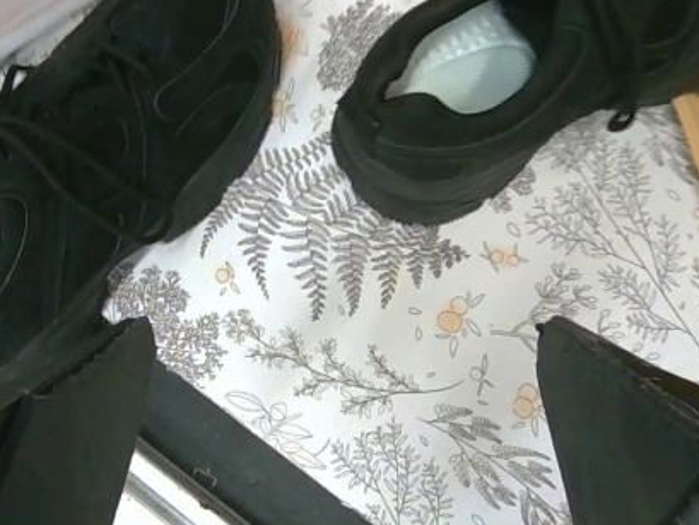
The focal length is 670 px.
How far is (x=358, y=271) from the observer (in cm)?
36.3

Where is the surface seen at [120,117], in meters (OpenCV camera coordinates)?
(-0.106, -0.068, 0.308)

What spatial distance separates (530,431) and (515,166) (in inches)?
5.34

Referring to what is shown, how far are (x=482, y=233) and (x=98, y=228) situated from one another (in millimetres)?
196

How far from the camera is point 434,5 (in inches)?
11.30

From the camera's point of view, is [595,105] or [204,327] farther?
[204,327]

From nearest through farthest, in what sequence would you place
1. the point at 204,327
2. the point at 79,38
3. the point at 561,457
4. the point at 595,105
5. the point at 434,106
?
the point at 561,457 < the point at 434,106 < the point at 595,105 < the point at 79,38 < the point at 204,327

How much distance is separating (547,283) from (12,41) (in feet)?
1.061

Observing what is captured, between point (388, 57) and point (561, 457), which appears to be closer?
point (561, 457)

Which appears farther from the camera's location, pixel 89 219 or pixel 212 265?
pixel 212 265

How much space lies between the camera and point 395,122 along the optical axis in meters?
0.270

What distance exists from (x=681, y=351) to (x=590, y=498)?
0.267 m

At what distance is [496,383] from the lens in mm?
350

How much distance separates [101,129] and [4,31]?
11.6 centimetres

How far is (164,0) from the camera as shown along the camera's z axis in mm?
326

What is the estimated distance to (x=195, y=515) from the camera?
1.133ft

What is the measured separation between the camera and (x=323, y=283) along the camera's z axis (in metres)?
0.362

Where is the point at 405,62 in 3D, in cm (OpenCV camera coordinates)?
(2.3, -8.3, 27.6)

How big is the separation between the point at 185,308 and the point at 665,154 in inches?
10.88

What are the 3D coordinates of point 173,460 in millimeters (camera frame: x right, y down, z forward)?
(-94, 106, 359)

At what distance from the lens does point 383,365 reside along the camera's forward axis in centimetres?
35.4

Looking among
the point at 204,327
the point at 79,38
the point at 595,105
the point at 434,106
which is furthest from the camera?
the point at 204,327

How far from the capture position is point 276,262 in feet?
1.198
